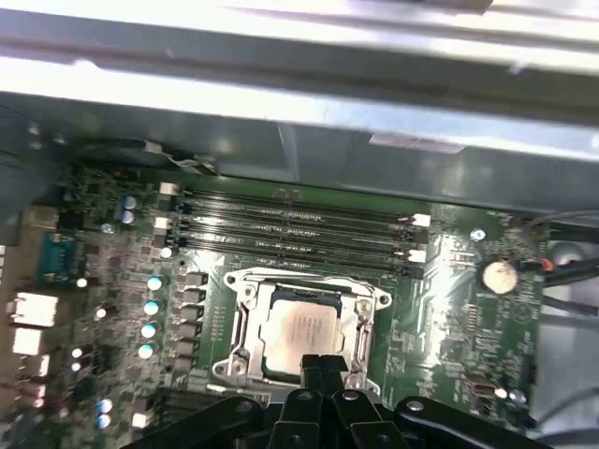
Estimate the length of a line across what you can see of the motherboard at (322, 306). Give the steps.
Real span ≈ 30.6 cm
Opposite edges: (21, 306), (539, 306)
Apparent span = 539 - 21 = 518 px
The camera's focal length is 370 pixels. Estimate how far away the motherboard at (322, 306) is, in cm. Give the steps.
Distance from the camera = focal length · real span / apparent span = 370 · 30.6 / 518 = 21.9 cm
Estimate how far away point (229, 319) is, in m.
0.232
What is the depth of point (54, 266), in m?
0.228
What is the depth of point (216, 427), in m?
0.097
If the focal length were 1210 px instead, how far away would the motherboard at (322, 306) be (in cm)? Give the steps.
Distance from the camera = focal length · real span / apparent span = 1210 · 30.6 / 518 = 71.5 cm
